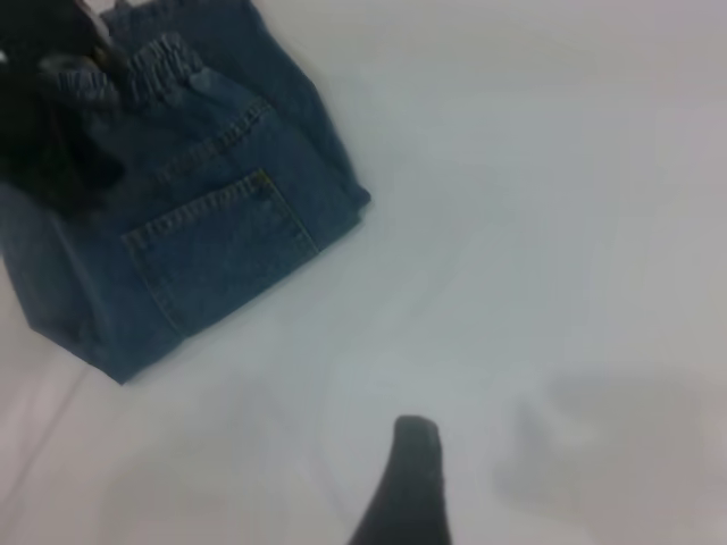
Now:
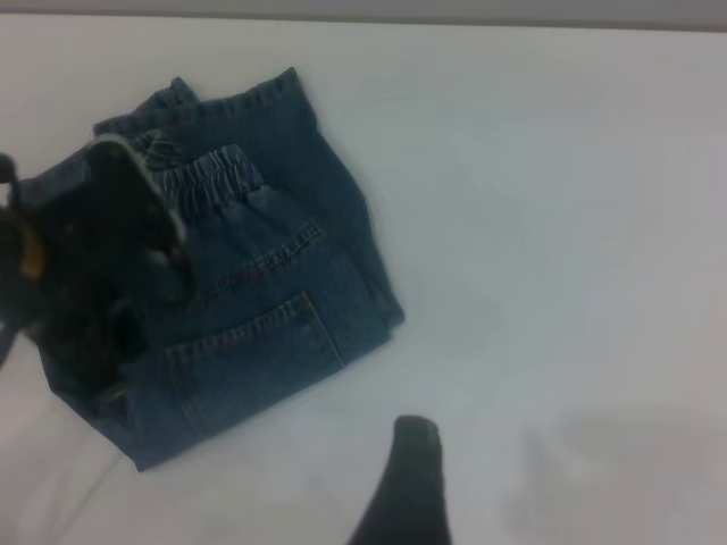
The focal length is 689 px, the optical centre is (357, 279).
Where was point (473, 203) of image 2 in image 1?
[454, 181]
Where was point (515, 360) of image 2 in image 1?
[499, 342]
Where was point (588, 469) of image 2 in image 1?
[574, 452]
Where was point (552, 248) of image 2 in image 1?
[536, 226]
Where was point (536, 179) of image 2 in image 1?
[519, 155]
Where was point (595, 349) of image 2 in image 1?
[581, 329]
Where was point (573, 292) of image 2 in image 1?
[557, 271]
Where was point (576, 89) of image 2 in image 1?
[560, 60]
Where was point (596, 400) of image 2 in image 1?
[582, 381]
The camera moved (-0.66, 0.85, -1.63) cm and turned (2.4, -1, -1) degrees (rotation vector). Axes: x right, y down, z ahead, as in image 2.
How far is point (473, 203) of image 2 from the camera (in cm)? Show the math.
Same point in image 1: (454, 181)
Lens distortion: small
Corrected for the turn = (454, 181) rotated by (-2.4, 1, 1) degrees = (467, 212)
Disparity in y = 212 − 203 = 9 px, too small to triangulate
Depth by eye ≈ 56.8 cm
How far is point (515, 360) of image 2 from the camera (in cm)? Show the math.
Same point in image 1: (499, 342)
Lens distortion: small
Corrected for the turn = (499, 342) rotated by (-2.4, 1, 1) degrees = (511, 374)
Disparity in y = 374 − 360 = 14 px
Pixels from centre = 374 − 279 = 95 px
Depth = (focal length × move down − pixels from centre × move ahead) ÷ disparity = (689 × 0.85 − 95 × (-1.63)) ÷ 14 = (585.65 − (-154.85)) ÷ 14 = 740.5 ÷ 14 = 52.9 cm
